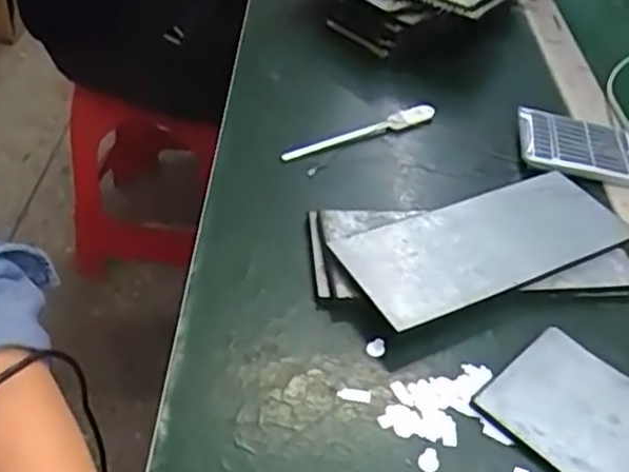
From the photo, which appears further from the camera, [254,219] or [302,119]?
[302,119]

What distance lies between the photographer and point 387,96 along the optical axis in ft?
2.04

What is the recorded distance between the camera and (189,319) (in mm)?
411

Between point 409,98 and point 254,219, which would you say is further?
point 409,98

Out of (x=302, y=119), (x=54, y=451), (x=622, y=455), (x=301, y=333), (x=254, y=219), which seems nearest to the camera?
(x=54, y=451)

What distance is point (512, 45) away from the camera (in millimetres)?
724

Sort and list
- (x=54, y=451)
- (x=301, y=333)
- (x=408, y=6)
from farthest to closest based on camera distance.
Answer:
1. (x=408, y=6)
2. (x=301, y=333)
3. (x=54, y=451)

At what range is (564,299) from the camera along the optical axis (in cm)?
45.0

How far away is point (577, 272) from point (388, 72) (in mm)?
278

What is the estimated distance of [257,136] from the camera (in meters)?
0.57

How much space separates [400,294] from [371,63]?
31.3 centimetres

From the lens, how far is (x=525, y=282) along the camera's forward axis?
0.45 metres

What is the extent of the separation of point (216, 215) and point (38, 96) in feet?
5.15

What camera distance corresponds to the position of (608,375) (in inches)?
15.94

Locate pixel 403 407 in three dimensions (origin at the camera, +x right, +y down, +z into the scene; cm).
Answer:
(4.8, 9.2, 38.5)

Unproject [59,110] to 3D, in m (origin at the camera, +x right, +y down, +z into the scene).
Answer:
(-0.648, -0.320, 1.859)

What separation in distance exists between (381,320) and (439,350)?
0.130ft

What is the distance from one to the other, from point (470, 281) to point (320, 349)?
10.1 cm

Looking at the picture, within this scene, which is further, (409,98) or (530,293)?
(409,98)

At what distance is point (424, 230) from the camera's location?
0.47 m

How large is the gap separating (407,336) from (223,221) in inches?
5.99

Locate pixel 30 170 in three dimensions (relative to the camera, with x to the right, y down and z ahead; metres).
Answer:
(-0.669, -0.155, 1.721)

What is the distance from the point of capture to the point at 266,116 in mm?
599
